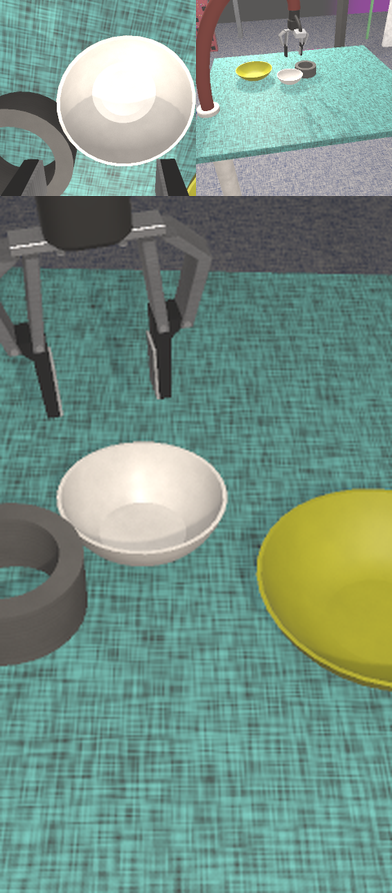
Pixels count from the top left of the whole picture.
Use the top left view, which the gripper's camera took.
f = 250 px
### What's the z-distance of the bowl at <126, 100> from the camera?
Close to 26.3 centimeters.

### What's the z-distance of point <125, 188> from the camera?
Close to 30.5 centimeters.

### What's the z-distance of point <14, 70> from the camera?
Close to 26.0 centimeters.

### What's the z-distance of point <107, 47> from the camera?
Close to 22.3 centimeters.

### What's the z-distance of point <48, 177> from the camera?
Close to 26.4 centimeters.

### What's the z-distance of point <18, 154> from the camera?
Close to 29.1 centimeters.

